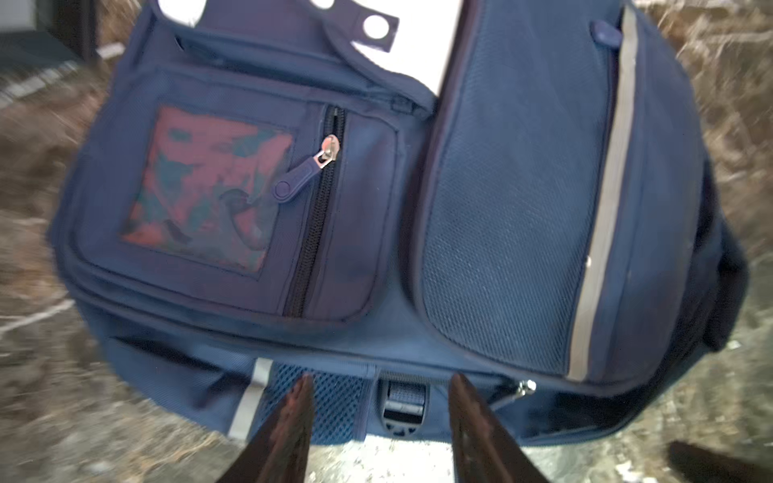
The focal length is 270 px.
If I widen the canvas only on the side opposite where the silver reflective strip at (602, 235) lies relative to the gripper, do I extend the right or left edge? Format: JSON
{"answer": "left"}

If a flashlight at the zip at (334, 116) were aimed straight at the silver reflective strip at (602, 235), which way across the photo would its beam point, left or right? Format: JSON
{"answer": "right"}

Which of the silver reflective strip at (602, 235) or the zip at (334, 116) would a wiper moving downward from the image's top border reach sooner? Format: JSON
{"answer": "the zip"}

